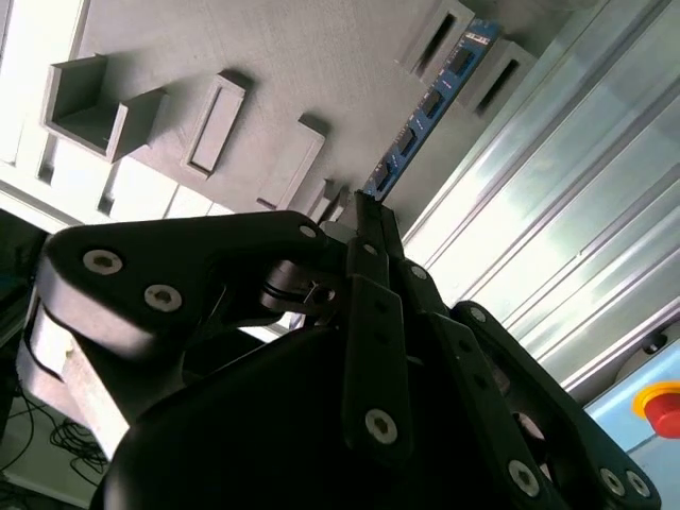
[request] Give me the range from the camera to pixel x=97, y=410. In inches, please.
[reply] Approximately 2.7 in.
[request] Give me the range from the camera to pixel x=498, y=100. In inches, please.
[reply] Approximately 7.7 in.
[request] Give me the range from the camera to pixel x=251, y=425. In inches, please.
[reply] Approximately 2.5 in.
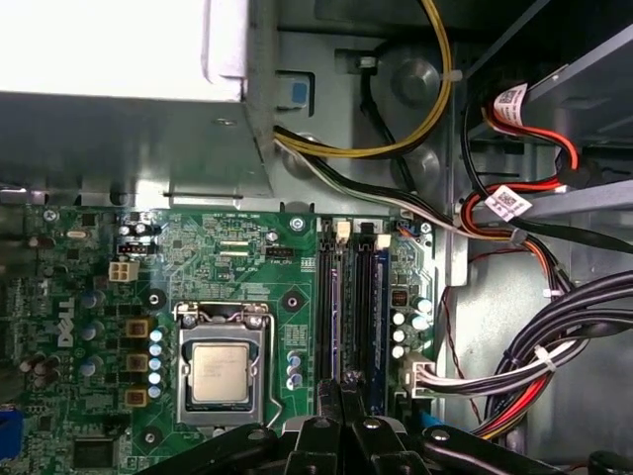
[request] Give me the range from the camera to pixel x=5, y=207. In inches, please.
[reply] Approximately 7.7 in.
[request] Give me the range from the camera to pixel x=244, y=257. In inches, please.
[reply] Approximately 8.5 in.
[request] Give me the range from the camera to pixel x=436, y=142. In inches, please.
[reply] Approximately 9.2 in.
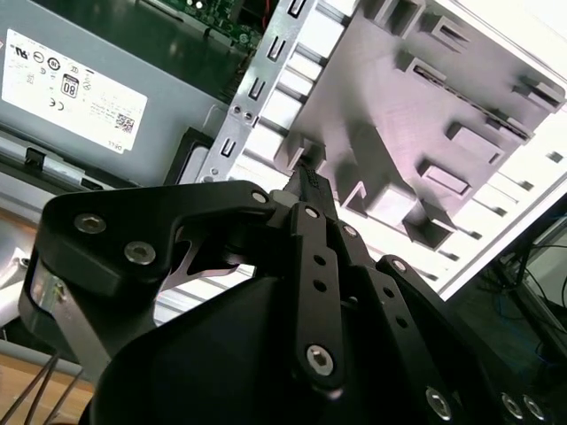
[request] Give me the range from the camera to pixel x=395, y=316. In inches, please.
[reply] Approximately 3.4 in.
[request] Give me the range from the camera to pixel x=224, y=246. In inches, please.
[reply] Approximately 4.3 in.
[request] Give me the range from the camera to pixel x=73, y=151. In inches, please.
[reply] Approximately 8.7 in.
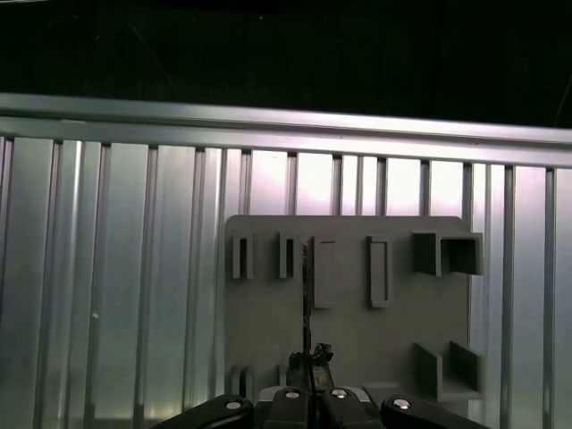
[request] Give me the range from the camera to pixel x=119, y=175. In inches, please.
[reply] Approximately 11.6 in.
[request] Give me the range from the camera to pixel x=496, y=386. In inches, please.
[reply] Approximately 12.2 in.
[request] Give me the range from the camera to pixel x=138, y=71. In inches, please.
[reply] Approximately 42.7 in.
